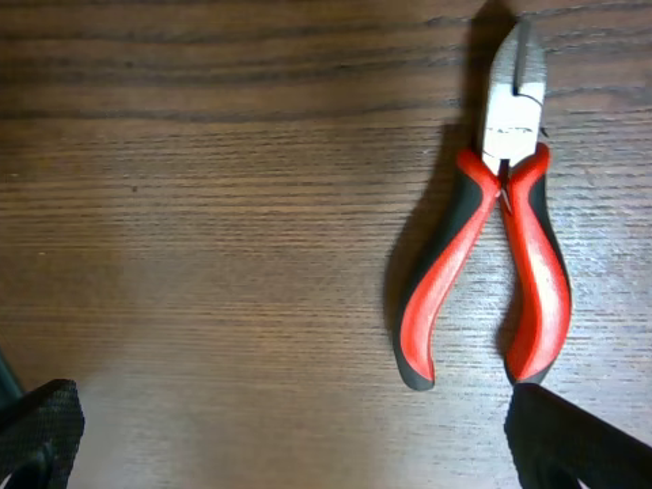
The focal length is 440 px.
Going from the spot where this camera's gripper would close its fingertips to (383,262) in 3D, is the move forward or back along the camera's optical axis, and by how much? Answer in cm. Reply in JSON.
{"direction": "forward", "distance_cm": 4.5}

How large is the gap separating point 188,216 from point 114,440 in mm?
129

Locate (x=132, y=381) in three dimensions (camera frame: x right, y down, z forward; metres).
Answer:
(-0.079, 0.056, 0.174)

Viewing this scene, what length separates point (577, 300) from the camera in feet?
0.47

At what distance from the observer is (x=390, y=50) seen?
10.8 centimetres

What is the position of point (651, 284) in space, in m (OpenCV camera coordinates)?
(0.098, 0.012, 0.140)

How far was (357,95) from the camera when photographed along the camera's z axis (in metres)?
0.11

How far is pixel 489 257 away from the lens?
0.14 metres

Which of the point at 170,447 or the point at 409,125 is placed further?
the point at 170,447

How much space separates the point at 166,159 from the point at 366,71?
0.06 meters

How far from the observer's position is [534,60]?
0.10m

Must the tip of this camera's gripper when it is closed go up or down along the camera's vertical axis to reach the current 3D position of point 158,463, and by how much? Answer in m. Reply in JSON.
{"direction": "down", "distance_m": 0.070}

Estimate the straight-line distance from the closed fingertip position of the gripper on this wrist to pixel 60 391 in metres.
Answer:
0.05

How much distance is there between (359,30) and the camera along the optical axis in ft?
0.35

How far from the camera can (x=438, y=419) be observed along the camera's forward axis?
177mm

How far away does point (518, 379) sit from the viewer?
147 mm

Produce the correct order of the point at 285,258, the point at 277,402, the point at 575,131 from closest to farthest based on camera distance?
the point at 575,131
the point at 285,258
the point at 277,402

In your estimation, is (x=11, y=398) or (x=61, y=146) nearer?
(x=61, y=146)

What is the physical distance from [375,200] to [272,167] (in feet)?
0.10

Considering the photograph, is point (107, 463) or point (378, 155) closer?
point (378, 155)

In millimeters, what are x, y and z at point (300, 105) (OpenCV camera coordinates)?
(-7, -37, 116)

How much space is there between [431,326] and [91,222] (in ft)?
0.37

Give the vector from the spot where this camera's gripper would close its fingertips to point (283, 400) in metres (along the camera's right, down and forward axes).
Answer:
(-0.010, 0.028, 0.081)

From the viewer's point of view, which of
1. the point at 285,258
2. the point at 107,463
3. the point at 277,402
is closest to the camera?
the point at 285,258

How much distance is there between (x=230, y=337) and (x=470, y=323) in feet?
0.28

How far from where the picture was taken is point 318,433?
0.18 metres

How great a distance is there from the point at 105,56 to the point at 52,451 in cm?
9.4
